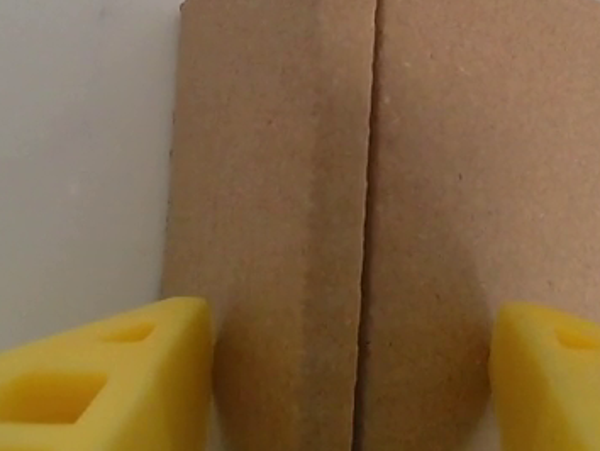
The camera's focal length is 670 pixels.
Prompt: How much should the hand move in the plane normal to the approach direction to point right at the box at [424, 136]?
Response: Right: 0.4 in, up: 1.0 in.

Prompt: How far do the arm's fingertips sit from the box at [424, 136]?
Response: About 1.2 in.

